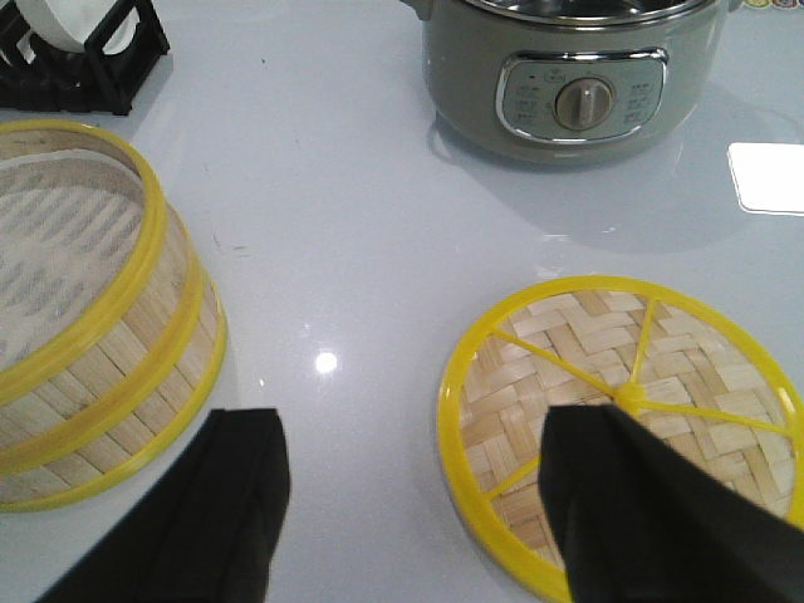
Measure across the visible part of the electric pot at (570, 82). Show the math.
Actual size ≈ 22.0 cm
Opposite edges: (426, 82), (704, 82)
Size in the image = 704 - 426 = 278 px
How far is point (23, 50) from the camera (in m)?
0.615
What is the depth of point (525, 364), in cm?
38.9
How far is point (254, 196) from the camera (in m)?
0.538
